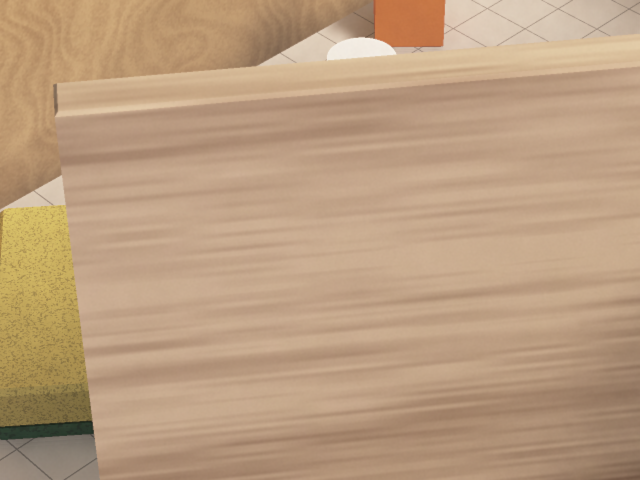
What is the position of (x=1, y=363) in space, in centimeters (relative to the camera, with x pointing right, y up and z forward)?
(-11.3, -4.4, 67.2)

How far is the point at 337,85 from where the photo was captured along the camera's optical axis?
0.48 metres

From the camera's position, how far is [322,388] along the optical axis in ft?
1.81

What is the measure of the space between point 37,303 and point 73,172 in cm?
21.5

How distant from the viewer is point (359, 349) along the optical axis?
543 millimetres

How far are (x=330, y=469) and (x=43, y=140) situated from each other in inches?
13.05

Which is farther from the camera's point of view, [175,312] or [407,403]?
[407,403]

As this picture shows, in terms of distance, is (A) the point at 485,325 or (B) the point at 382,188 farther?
(A) the point at 485,325

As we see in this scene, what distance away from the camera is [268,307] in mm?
528

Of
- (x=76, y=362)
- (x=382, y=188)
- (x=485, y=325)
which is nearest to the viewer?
(x=382, y=188)

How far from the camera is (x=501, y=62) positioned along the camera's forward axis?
49.0 centimetres

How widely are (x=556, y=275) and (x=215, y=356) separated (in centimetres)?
9.9

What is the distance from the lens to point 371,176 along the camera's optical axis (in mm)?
502

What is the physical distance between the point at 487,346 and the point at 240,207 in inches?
3.65

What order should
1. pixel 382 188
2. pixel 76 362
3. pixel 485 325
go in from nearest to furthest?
pixel 382 188 → pixel 485 325 → pixel 76 362

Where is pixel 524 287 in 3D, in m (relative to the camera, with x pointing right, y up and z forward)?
(0.058, -0.013, 0.536)

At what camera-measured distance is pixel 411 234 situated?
1.697ft

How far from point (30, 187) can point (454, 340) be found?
14.47 inches

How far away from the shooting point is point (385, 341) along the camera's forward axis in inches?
21.36

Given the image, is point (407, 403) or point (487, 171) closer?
point (487, 171)

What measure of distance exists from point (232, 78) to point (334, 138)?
1.21 inches

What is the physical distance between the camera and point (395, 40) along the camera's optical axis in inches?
33.68

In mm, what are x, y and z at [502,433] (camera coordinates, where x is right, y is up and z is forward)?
(55, -59, 575)
